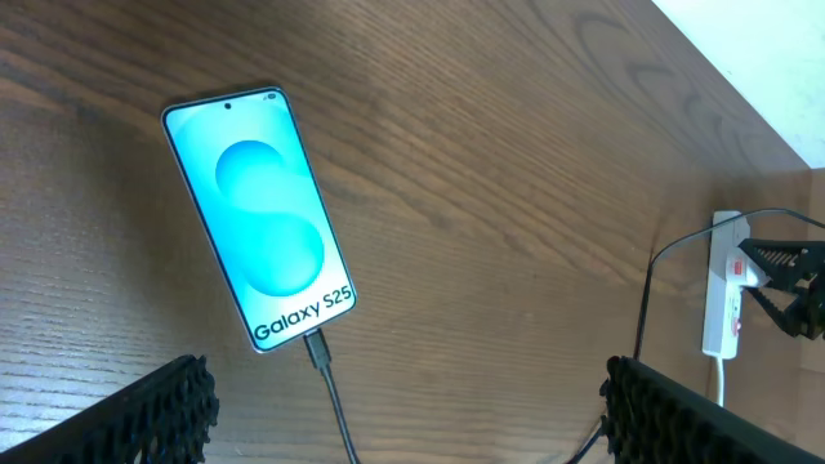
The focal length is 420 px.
- the phone measured width: 7 cm
- the phone real-world length: 14 cm
- the phone z-depth: 24 cm
